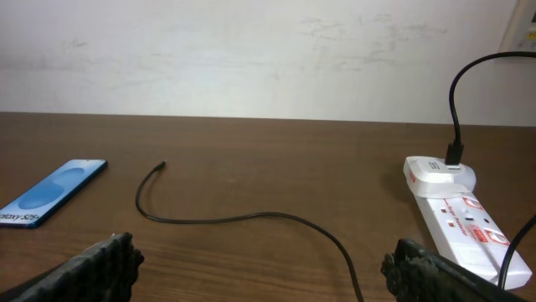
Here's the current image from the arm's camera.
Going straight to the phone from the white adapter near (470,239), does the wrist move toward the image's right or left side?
Left.
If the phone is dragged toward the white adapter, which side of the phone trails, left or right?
Left.
